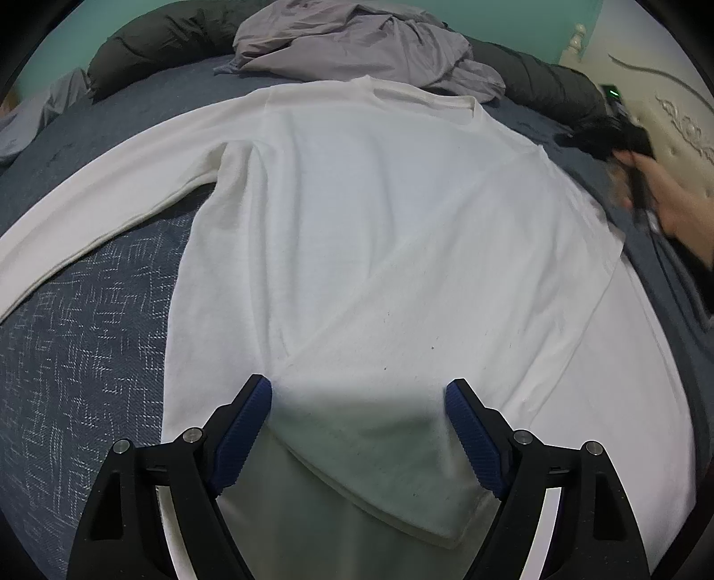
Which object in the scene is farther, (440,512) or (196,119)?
(196,119)

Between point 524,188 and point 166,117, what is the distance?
40.9cm

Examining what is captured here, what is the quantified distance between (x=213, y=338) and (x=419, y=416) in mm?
91

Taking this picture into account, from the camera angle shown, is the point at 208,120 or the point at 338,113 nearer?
the point at 208,120

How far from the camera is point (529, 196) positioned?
208 millimetres

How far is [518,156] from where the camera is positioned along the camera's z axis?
258 millimetres

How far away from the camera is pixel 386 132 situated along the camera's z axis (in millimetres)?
212

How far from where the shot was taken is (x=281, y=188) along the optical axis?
0.15 m

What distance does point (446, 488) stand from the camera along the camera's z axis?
0.09 meters

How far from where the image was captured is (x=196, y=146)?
161 mm

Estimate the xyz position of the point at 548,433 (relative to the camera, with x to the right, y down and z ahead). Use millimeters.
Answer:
(101, 67, 107)

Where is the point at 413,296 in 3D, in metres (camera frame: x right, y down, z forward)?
(0.027, -0.004, 0.130)

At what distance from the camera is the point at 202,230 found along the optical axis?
121 millimetres

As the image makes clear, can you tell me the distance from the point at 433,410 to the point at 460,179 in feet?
0.57

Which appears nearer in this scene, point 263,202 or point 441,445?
point 441,445

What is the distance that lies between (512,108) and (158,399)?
0.84 meters

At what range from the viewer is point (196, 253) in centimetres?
11.7
